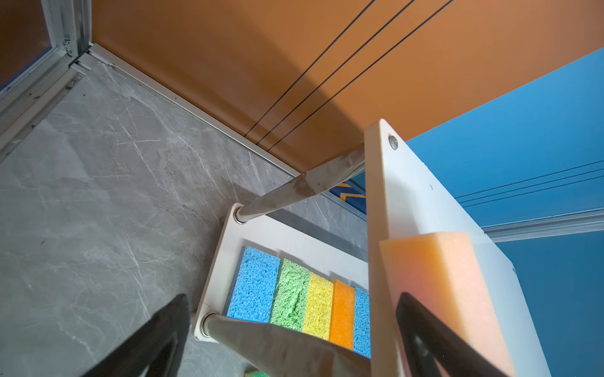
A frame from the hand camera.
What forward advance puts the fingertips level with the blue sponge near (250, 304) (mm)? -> 159 mm.
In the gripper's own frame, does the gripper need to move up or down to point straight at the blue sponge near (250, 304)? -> Down.
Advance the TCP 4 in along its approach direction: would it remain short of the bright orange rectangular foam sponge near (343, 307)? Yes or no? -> Yes.
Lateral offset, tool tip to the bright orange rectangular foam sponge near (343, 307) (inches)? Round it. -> Right by 4 in.
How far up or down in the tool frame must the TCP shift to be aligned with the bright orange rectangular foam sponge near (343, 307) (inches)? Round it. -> Down by 13 in.
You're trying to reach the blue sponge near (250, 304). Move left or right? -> Left.
